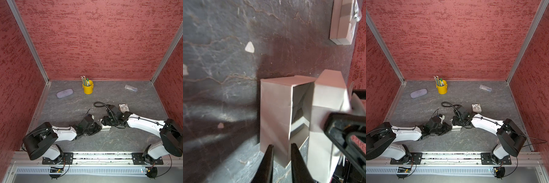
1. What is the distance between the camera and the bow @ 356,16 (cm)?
~20.1 centimeters
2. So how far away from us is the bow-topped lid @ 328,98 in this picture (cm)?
~6.1 centimeters
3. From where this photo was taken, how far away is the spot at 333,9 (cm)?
~20.6 centimeters
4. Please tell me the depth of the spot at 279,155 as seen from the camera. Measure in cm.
~9.8 centimeters
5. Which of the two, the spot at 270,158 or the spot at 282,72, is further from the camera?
the spot at 282,72
